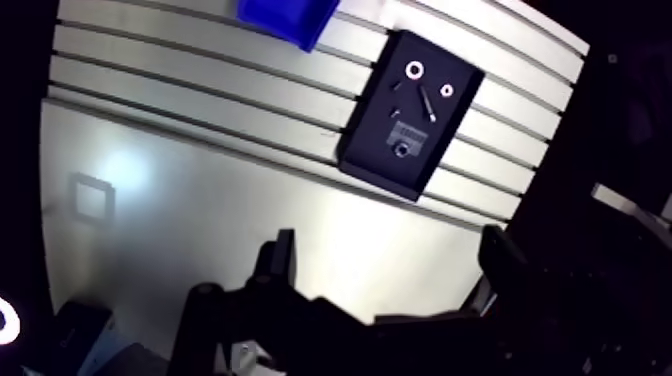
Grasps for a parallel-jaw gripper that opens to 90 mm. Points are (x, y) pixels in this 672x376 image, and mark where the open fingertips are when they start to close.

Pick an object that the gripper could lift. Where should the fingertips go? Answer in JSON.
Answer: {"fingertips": [[414, 107], [437, 98]]}

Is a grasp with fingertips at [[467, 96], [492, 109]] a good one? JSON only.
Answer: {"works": false, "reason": "finger_hits_object"}

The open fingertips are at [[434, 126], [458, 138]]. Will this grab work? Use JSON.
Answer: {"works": true}

